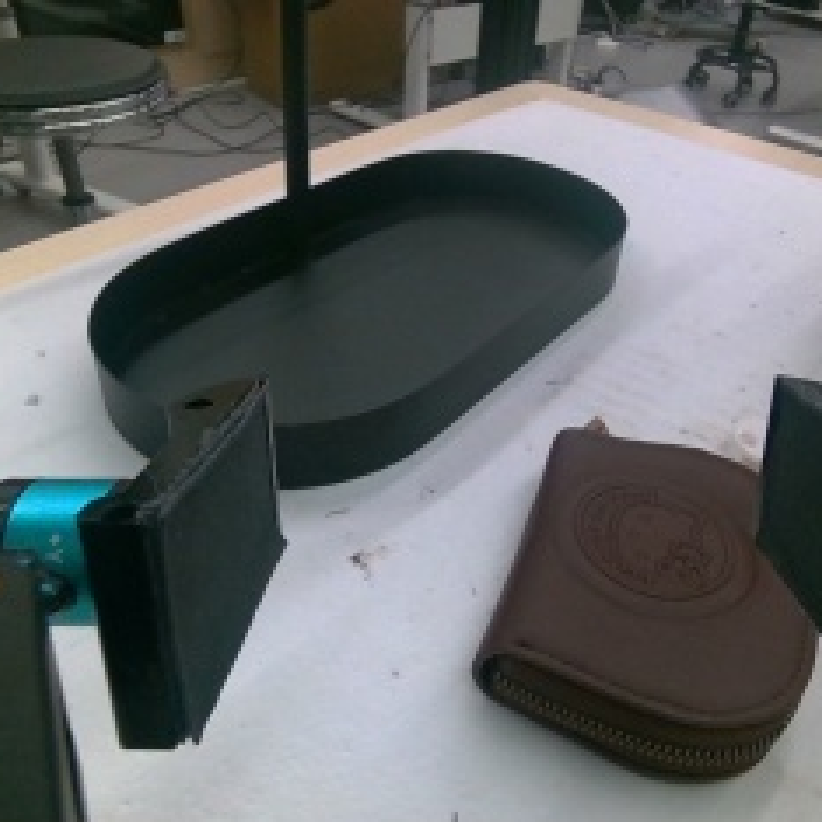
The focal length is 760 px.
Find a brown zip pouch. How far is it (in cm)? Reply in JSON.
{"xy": [648, 606], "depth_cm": 21.0}
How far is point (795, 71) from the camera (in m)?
3.017
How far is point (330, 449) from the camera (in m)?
0.267
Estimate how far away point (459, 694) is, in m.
0.215
